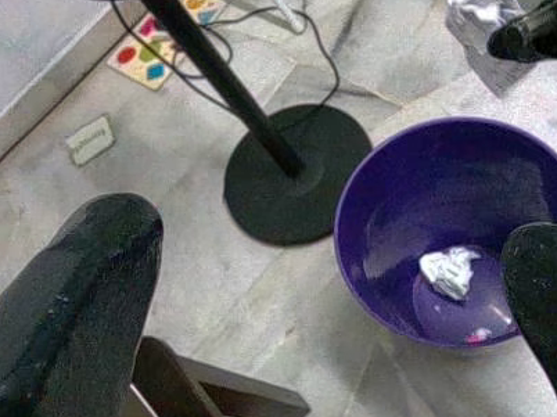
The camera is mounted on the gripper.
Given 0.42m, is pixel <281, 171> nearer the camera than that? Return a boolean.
false

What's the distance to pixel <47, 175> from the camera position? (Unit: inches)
50.7in

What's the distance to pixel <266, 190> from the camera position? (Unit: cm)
103.2cm

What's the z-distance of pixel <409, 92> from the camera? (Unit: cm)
102.4cm

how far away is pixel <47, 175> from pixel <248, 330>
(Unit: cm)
63.8cm

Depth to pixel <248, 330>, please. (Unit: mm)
961mm

